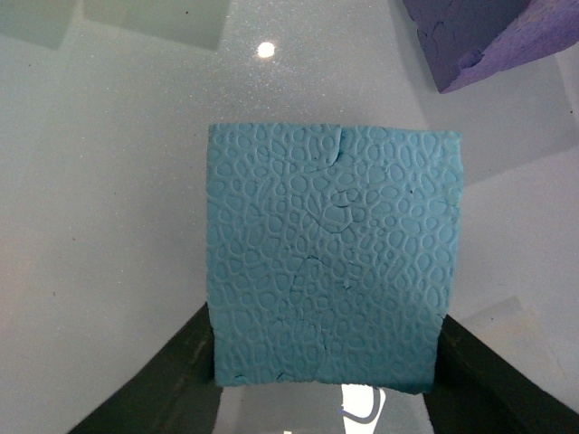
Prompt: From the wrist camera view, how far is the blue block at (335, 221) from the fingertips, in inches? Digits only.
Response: 1.2

